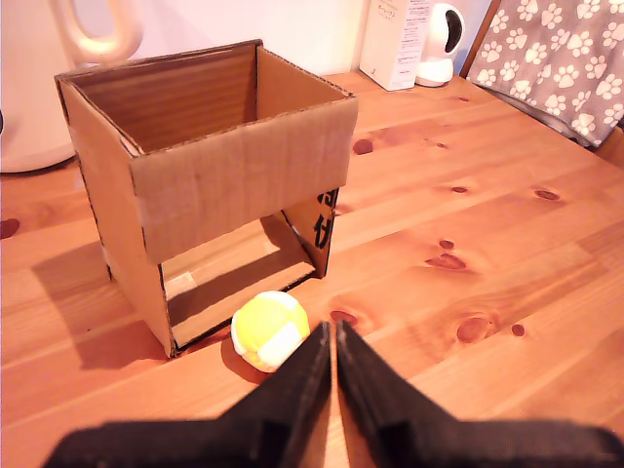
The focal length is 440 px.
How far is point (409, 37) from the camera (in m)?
0.649
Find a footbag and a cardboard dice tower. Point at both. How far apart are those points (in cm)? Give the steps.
Footbag: pixel (270, 331), depth ≈ 31.2 cm
Cardboard dice tower: pixel (244, 180), depth ≈ 26.6 cm
Offset across the image ≈ 10.1 cm
Depth offset = 31.2 - 26.6 = 4.6 cm
Straight-line distance = √(offset across the image² + depth offset²) = √(10.1² + 4.6²) = 11.1 cm
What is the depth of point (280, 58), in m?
0.312
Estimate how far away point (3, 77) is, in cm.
38.2
